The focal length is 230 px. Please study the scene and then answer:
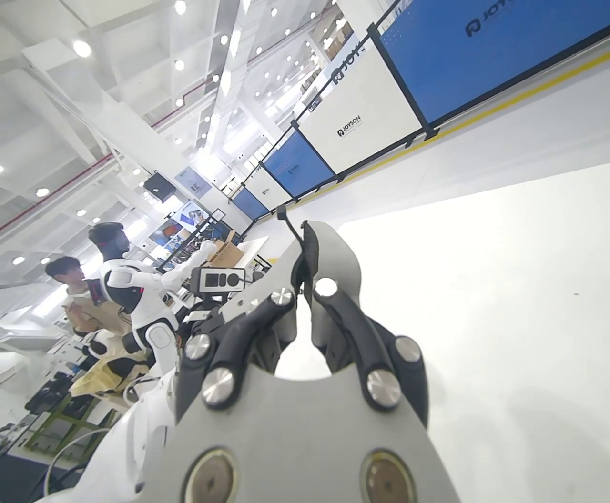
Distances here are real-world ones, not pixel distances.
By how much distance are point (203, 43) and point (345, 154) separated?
600.9cm

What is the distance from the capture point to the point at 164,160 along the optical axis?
5.047 meters

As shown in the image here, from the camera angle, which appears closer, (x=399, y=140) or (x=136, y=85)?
(x=399, y=140)

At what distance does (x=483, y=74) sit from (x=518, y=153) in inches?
35.15

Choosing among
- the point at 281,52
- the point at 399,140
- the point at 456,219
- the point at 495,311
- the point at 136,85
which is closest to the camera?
the point at 495,311

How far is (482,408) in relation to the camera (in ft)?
0.766

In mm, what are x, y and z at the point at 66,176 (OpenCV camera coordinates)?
(-6643, -1749, 5762)

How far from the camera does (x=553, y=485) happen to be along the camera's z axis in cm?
17.2

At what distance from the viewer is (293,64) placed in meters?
6.331

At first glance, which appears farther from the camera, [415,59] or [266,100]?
[266,100]

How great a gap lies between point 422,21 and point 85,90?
6.239 meters

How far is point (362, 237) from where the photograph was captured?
0.634 metres

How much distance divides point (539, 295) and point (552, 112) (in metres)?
1.811

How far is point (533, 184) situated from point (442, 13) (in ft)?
6.754

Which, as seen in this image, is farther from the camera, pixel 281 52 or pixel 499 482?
pixel 281 52

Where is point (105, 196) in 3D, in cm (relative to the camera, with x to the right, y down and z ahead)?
(-600.6, -132.3, 622.8)

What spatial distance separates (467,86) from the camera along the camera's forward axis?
1803 millimetres

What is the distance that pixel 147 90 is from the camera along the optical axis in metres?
5.754

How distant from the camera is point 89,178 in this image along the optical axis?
5782 millimetres

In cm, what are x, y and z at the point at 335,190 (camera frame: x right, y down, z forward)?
(39.3, -71.0, 305.5)

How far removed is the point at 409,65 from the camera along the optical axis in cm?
188.3

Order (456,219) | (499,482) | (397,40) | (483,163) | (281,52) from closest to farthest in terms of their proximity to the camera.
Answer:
(499,482), (456,219), (483,163), (397,40), (281,52)

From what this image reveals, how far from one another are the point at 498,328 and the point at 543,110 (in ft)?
6.275
